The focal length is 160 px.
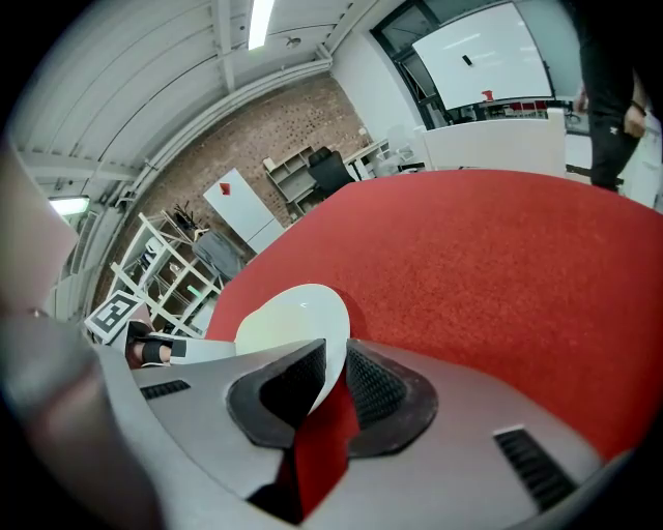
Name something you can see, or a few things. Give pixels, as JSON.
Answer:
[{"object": "plate", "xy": [294, 310]}]

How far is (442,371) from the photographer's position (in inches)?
2.33

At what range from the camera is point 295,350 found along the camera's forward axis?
0.086m

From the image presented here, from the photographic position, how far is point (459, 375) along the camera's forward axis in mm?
53

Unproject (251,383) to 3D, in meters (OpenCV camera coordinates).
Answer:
(-0.038, 0.049, 0.052)

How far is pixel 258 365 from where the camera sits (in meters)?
0.066

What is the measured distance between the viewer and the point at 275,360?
7.2cm

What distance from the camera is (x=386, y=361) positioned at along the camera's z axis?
0.074m

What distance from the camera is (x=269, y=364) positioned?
0.223ft

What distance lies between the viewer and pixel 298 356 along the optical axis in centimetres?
7.9
